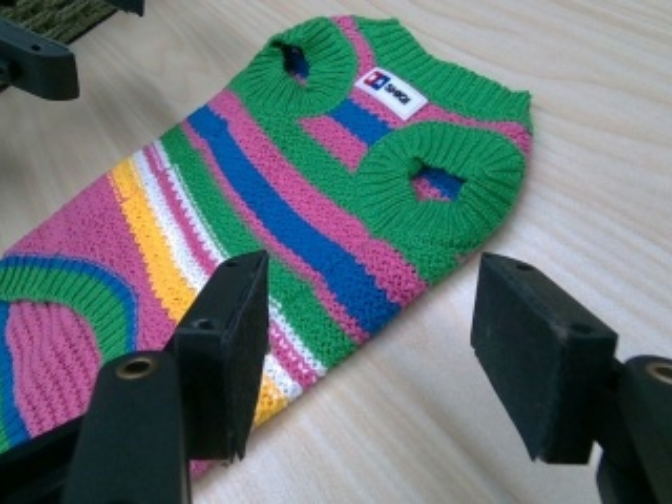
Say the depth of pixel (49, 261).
Roughly 22.0 cm
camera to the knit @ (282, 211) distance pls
Roughly 19.7 cm
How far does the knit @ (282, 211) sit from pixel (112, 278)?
Roughly 8.4 cm
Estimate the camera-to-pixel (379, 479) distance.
Roughly 14.5 cm
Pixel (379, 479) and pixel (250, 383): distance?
Roughly 8.5 cm
